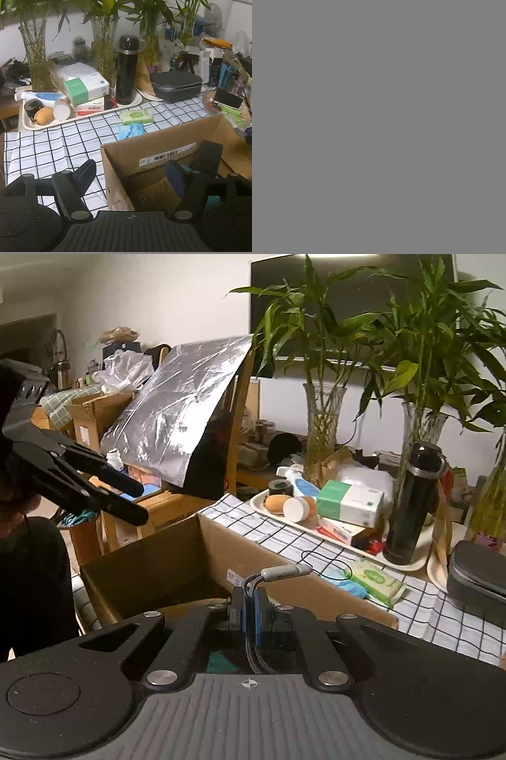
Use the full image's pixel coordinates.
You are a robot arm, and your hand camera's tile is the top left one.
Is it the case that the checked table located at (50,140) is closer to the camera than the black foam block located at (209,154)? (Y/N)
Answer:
N
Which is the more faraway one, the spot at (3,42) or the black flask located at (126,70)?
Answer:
the spot at (3,42)
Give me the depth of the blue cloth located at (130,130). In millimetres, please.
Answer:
approximately 504 millimetres
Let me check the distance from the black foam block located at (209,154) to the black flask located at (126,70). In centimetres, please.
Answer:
approximately 38.7 centimetres
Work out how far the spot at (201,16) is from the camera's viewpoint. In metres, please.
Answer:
approximately 1.122 metres
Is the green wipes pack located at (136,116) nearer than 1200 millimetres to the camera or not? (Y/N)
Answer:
Y
